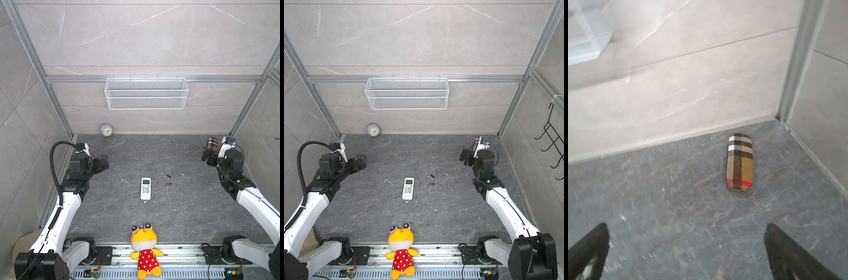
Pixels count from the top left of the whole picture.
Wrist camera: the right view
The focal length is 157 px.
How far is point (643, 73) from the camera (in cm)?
41.3
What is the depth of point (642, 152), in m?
0.480
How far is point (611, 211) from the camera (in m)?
0.370
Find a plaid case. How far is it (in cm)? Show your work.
Position in the image: (740, 162)
Edge pixels: (739, 133), (739, 191)
Size in the image = 191 − 133 = 58 px
Actual size ≈ 14.1 cm
Depth = focal length × actual size / size in the image = 157 × 14.1 / 58 = 38.2 cm
